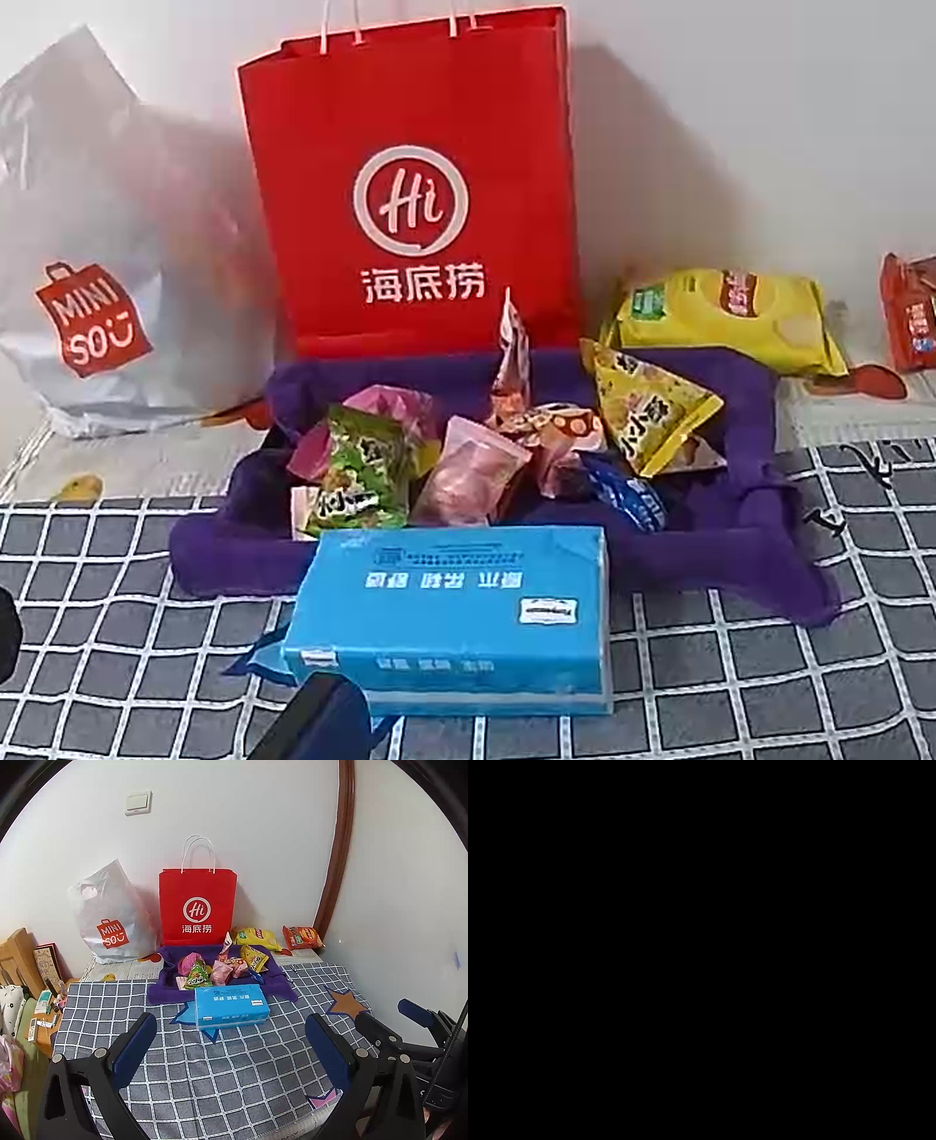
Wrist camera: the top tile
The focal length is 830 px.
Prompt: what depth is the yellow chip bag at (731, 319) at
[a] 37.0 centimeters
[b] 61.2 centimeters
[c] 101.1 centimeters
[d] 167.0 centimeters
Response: b

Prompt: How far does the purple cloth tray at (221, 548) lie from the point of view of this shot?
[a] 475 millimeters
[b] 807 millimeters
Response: a

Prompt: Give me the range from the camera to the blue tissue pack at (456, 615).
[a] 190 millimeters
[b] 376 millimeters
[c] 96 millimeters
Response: b

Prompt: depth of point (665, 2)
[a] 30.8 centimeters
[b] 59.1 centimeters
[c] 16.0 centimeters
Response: b

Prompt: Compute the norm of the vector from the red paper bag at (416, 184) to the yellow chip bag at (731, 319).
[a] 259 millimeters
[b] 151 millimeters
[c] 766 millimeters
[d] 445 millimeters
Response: a

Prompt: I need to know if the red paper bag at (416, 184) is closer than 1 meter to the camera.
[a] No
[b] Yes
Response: b

